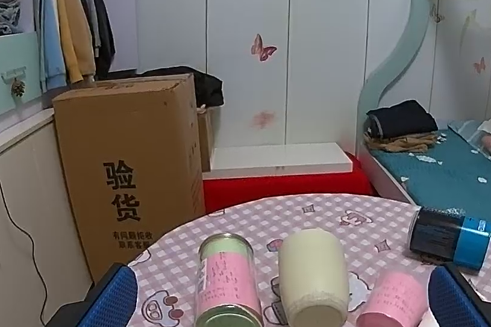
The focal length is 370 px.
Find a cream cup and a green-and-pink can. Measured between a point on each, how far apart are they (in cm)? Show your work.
Cream cup: at (312, 281), depth: about 35.1 cm
Green-and-pink can: at (226, 301), depth: about 32.2 cm
Gap in the image plane: about 8.3 cm
Depth gap = 35.1 - 32.2 = 2.9 cm
Straight-line distance = sqrt(gap in the image plane^2 + depth gap^2) = sqrt(8.3^2 + 2.9^2) = 8.8 cm
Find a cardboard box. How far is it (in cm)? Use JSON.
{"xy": [128, 165], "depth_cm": 112.1}
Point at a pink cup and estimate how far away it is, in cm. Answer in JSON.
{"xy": [393, 307], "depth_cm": 32.4}
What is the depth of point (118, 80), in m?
1.297
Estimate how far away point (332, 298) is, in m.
0.335
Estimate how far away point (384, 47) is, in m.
1.790
